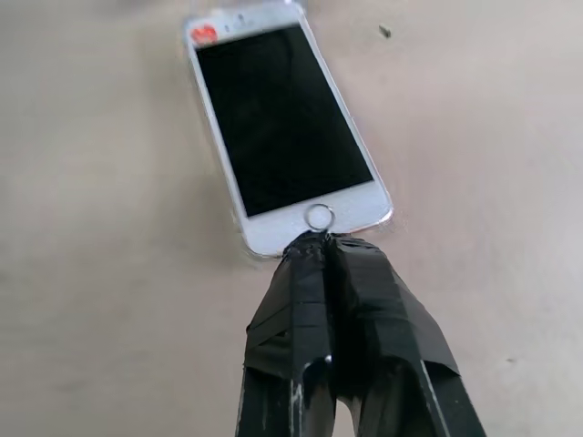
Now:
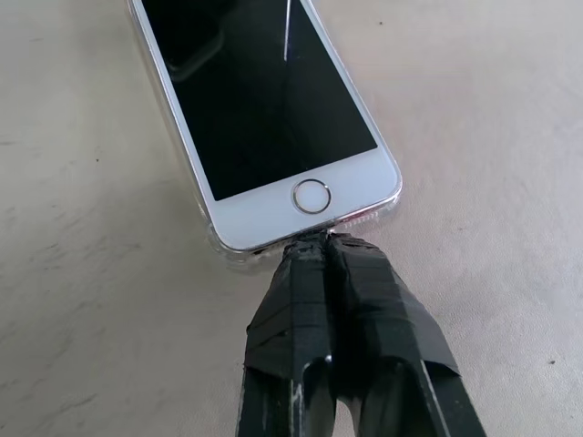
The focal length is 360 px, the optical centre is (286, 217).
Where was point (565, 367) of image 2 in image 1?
[524, 365]
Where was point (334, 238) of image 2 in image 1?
on the gripper
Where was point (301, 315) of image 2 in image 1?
on the gripper
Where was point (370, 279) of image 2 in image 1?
on the gripper
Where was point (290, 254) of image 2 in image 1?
on the gripper
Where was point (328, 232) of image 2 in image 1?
on the gripper
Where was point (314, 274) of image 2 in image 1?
on the gripper
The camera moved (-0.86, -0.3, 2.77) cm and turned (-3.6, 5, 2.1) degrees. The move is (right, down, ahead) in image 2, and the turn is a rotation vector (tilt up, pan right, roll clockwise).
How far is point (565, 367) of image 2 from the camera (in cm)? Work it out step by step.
Match in image 1: (524, 365)
Lens distortion: small
Corrected for the turn = (524, 365) rotated by (3.6, -5, -2.1) degrees = (481, 325)
Parallax in x = 481 - 565 = -84 px
Pixels from centre = 481 - 286 = 195 px
Depth = (focal length · move right - pixels from centre · move ahead) / parallax = (360 · (-0.86) - 195 · 2.77) / (-84) = (-309.6 - 540.15) / (-84) = -849.75 / (-84) = 10.1 cm
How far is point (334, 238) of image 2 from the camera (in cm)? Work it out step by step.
Match in image 1: it moves with the camera, so can't triangulate
Estimated depth ≈ 9.1 cm
